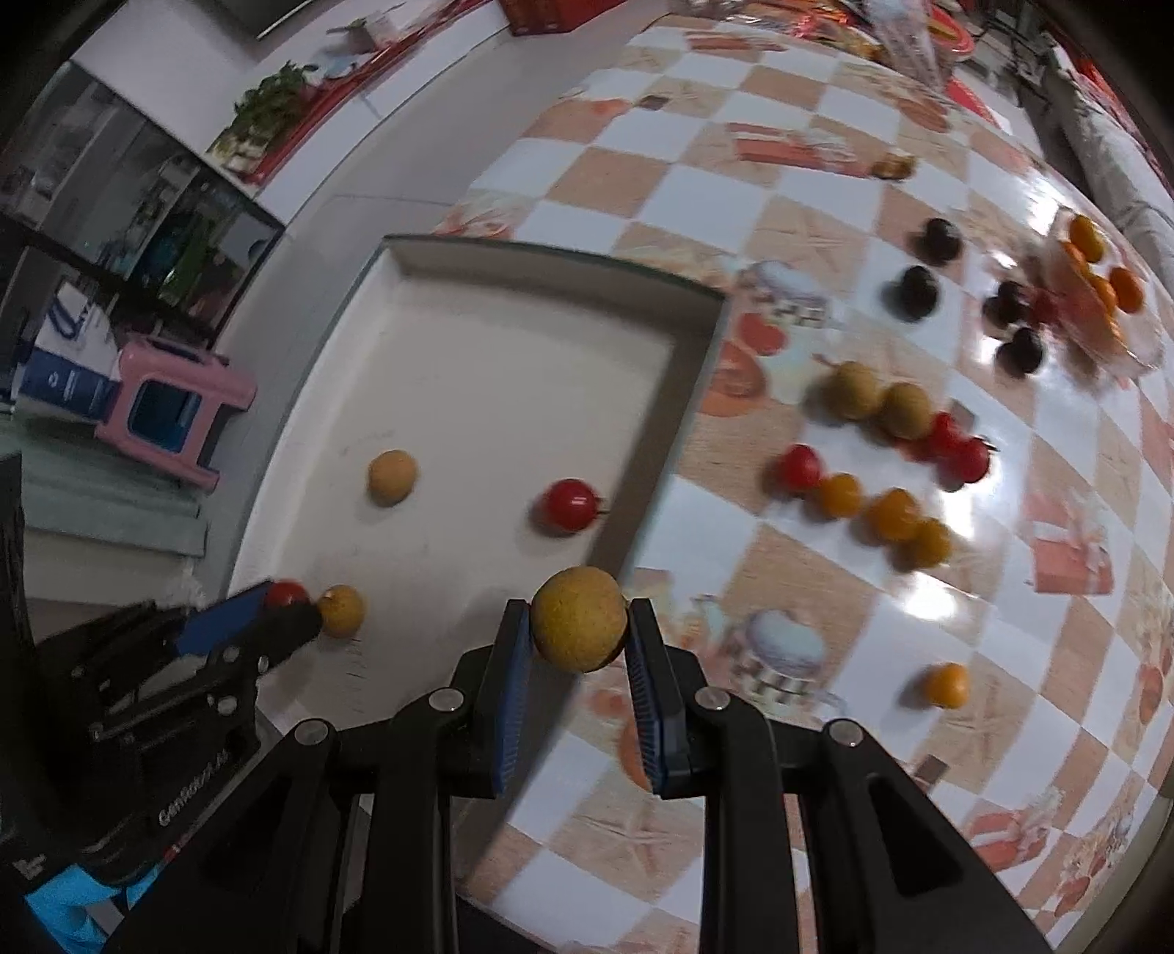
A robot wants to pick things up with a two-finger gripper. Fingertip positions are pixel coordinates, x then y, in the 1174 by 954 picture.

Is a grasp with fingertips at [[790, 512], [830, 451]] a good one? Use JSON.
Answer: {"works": true}

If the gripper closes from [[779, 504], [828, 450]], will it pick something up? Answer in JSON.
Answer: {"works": true}

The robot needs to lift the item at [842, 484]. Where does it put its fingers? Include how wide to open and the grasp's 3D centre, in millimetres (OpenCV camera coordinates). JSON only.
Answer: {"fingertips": [[796, 526], [836, 448]], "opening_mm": 41, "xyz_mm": [106, -7, 178]}

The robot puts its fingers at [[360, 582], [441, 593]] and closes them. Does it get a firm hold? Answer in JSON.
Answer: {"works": false, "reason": "misses"}

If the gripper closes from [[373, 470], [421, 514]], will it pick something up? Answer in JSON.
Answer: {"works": true}

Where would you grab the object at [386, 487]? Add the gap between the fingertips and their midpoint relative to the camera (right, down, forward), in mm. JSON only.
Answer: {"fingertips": [[387, 522], [420, 437]], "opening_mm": 47, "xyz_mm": [-88, -11, 219]}

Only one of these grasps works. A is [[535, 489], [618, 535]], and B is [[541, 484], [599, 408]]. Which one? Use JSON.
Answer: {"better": "A", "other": "slips"}

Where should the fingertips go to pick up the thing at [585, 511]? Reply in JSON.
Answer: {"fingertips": [[546, 549], [606, 469]]}

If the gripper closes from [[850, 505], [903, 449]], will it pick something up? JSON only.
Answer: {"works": false, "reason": "slips"}

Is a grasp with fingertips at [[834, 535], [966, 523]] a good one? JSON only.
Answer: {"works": false, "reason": "blocked"}

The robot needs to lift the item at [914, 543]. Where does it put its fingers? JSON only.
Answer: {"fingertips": [[887, 572], [926, 492]]}

